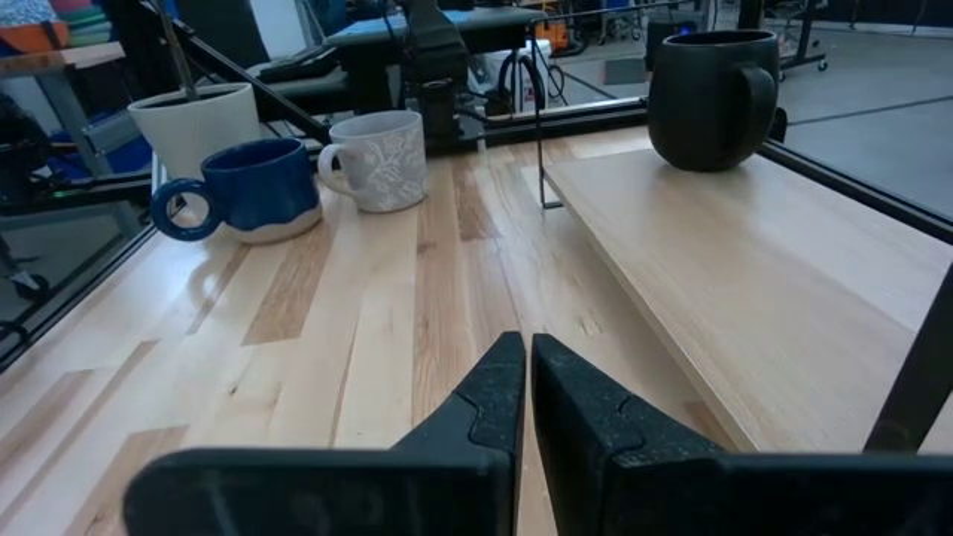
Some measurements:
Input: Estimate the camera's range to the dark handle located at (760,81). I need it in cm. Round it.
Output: 37 cm
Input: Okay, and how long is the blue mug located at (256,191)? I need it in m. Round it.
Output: 0.17 m
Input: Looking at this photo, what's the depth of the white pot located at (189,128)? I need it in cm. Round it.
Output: 55 cm
